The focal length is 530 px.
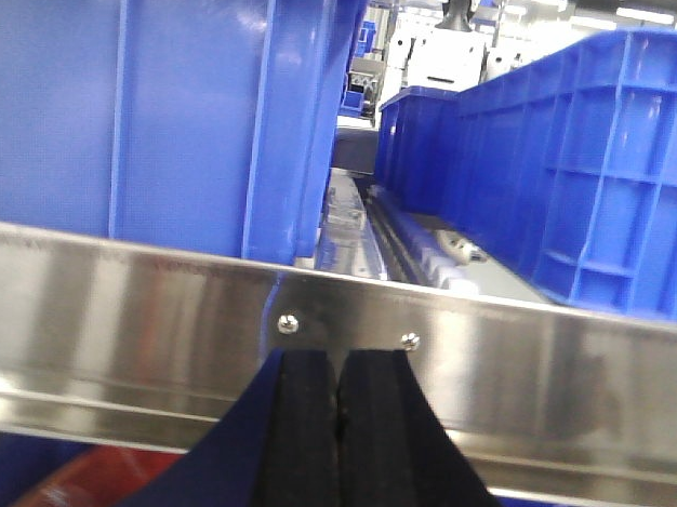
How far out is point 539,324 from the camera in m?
0.248

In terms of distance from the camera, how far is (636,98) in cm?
29.1

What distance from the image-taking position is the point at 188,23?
235 millimetres

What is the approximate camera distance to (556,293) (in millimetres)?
328

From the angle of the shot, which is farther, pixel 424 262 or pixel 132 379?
pixel 424 262

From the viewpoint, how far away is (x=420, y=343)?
249mm

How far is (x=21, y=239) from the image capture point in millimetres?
235

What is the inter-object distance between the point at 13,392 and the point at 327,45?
21.9cm

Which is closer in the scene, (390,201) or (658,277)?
(658,277)

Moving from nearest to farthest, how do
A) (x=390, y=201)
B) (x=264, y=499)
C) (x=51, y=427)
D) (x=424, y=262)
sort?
1. (x=264, y=499)
2. (x=51, y=427)
3. (x=424, y=262)
4. (x=390, y=201)

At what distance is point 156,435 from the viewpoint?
0.817ft

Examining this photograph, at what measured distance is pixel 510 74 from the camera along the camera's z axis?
458mm

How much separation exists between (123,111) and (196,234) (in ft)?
0.214

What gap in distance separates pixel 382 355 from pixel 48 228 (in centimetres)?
21.2

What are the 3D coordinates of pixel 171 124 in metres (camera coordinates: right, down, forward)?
(-0.078, -0.060, 0.246)

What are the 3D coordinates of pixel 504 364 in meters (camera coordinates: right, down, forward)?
(0.077, 0.051, 0.252)

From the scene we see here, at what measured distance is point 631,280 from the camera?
30.6 cm

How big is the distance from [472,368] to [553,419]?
0.157 ft

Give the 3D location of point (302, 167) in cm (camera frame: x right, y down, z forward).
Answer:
(-1.8, -4.2, 25.6)

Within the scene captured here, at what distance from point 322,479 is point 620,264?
0.935 feet

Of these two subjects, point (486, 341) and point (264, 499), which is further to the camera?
point (486, 341)

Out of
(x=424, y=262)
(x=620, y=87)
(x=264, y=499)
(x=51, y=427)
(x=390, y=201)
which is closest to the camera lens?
(x=264, y=499)

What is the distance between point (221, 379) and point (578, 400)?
0.168 metres
